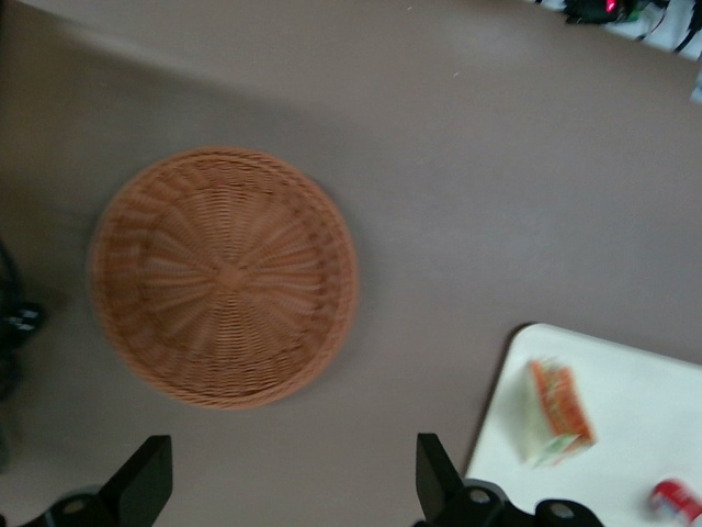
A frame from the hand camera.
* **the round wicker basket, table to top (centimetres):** 5
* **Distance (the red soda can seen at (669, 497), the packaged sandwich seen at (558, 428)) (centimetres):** 24
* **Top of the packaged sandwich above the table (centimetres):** 9
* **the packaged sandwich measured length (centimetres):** 12
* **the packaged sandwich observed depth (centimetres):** 49
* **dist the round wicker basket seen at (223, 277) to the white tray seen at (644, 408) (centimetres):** 58
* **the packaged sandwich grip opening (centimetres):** 7
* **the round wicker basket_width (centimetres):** 29
